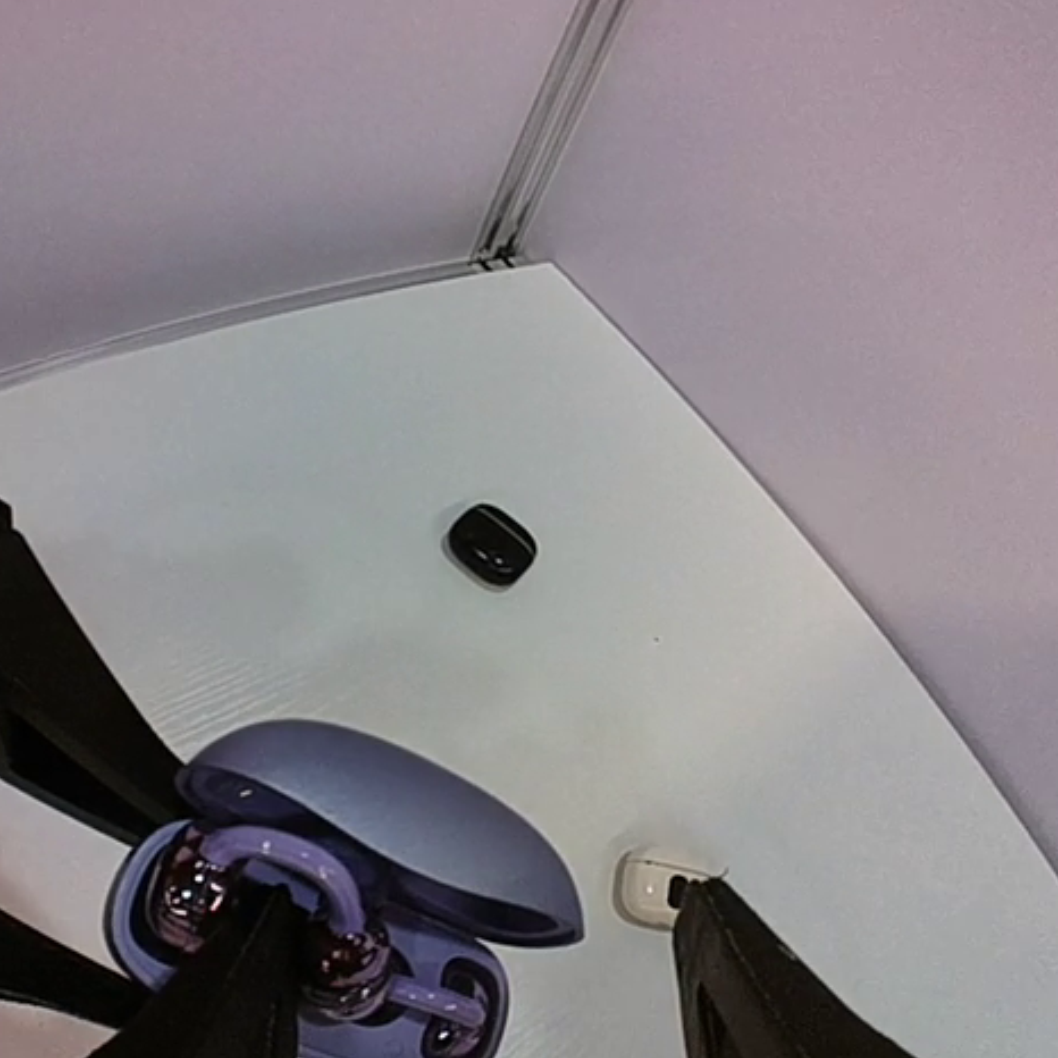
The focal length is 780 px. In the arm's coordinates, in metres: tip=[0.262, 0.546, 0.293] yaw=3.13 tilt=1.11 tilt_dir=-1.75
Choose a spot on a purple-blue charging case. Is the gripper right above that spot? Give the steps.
Purple-blue charging case: pixel (446, 866)
Going straight down, the gripper lands at: (477, 927)
Error right in the picture ~ -0.006 m
Error up in the picture ~ 0.008 m
Picture right, in the arm's axes = (cos(yaw), sin(yaw)) = (cos(3.13), sin(3.13)) = (-1.000, 0.012)
Picture up, in the arm's axes = (-sin(yaw), cos(yaw)) = (-0.012, -1.000)
Move = error right * picture right + error up * picture up = -0.006 * (-1.000, 0.012) + 0.008 * (-0.012, -1.000) = (0.006, -0.008) m
Goal = tip + move = (0.262, 0.546) + (0.006, -0.008) = (0.268, 0.538) m
Distance to move = sqrt(0.006**2 + (-0.008)**2) = 0.010 m
Lined up (within 0.02 m)? 0.010 < 0.02, so yes
